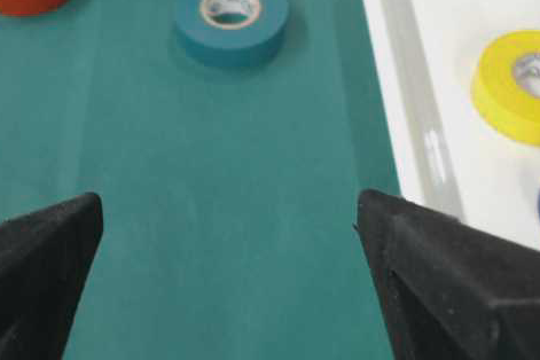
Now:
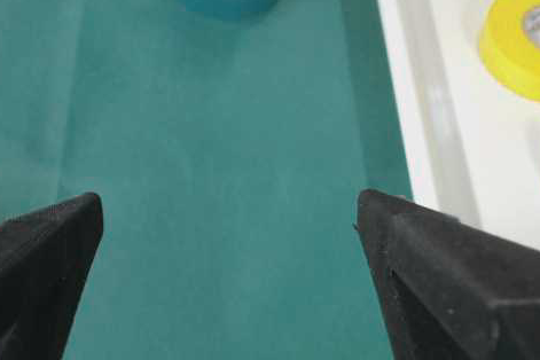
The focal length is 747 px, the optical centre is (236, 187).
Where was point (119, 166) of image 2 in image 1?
[127, 209]
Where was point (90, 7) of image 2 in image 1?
[100, 59]
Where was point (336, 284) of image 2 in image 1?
[337, 321]
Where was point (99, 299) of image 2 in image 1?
[107, 337]
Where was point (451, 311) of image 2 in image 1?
on the gripper
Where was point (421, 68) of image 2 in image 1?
[416, 113]
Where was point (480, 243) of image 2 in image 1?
on the gripper
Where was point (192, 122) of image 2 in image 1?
[197, 166]
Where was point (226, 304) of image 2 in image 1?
[230, 341]
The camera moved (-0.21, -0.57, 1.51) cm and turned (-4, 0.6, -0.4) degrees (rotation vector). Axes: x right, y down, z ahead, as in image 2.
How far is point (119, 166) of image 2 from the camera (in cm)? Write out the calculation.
Match in image 1: (127, 209)
Lens distortion: small
Without the rotation = (127, 209) rotated by (4, -0.6, 0.4) degrees = (119, 156)
Shift in y = 156 - 166 = -10 px
Pixels from centre = 156 - 187 = -31 px
Depth = (focal length * move down - pixels from centre * move ahead) / shift = (747 * (-0.57) - (-31) * 1.51) / (-10) = (-425.79 - (-46.81)) / (-10) = -378.98 / (-10) = 37.9 cm
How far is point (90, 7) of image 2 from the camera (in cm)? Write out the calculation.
Match in image 1: (100, 59)
Lens distortion: small
Without the rotation = (100, 59) rotated by (4, -0.6, 0.4) degrees = (91, 3)
Shift in y = 3 - 7 = -4 px, too small to triangulate
Depth by eye: about 43.6 cm
